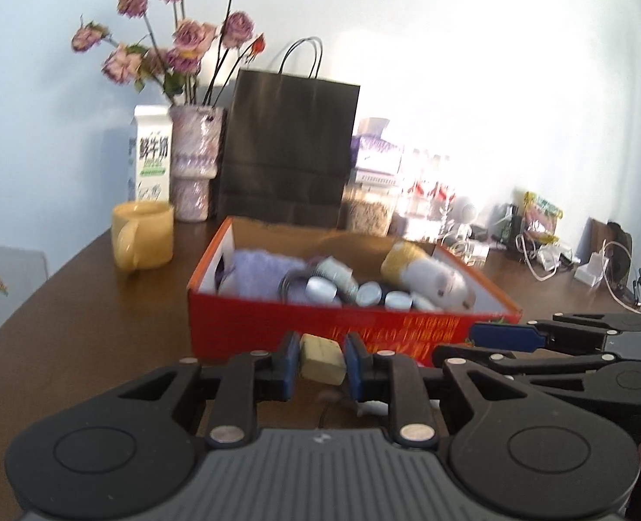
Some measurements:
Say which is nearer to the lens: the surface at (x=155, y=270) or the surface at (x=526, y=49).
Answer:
The surface at (x=155, y=270).
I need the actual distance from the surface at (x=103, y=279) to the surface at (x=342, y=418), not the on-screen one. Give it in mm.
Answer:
342 mm.
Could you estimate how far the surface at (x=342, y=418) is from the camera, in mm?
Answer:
232 mm.
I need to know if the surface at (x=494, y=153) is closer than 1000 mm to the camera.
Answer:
Yes.
